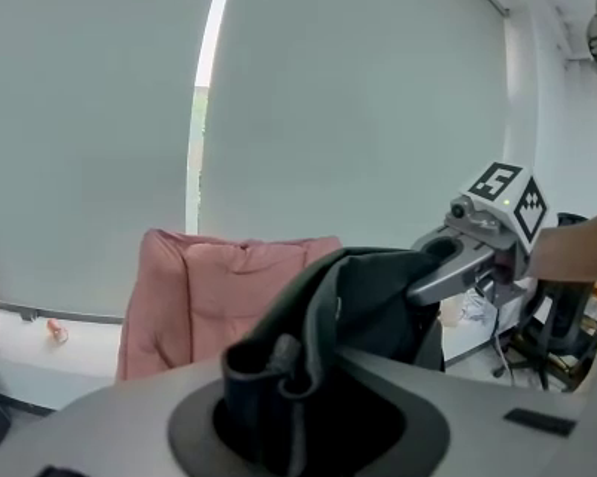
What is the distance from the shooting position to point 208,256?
0.63 metres

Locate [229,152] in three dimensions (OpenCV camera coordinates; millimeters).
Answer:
(-229, -286, 698)

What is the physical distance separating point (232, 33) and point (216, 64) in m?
0.13

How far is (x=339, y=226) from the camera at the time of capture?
0.89m

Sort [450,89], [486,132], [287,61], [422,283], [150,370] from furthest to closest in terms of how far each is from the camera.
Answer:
[486,132]
[450,89]
[287,61]
[150,370]
[422,283]

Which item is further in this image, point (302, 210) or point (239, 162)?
point (302, 210)

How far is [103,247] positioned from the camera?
24.98 inches

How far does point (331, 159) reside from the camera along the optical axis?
80.2cm

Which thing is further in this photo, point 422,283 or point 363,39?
point 363,39

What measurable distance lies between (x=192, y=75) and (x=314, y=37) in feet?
1.48

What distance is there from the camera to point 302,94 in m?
0.70

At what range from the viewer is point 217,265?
0.63 meters

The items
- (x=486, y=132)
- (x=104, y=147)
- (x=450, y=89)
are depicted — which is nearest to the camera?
(x=104, y=147)

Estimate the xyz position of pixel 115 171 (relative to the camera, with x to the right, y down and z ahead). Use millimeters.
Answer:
(-591, -215, 587)

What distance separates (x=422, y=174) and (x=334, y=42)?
26.57 inches

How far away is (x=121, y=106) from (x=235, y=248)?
59.6cm

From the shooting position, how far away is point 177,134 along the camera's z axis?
0.62 meters

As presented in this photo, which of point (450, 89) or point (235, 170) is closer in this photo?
point (235, 170)

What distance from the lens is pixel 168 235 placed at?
61.9 cm

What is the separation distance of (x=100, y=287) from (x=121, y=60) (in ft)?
2.59

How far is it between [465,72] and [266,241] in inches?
53.24

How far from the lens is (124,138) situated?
569 mm

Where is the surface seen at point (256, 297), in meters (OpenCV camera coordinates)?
(-0.129, 0.182, 0.665)
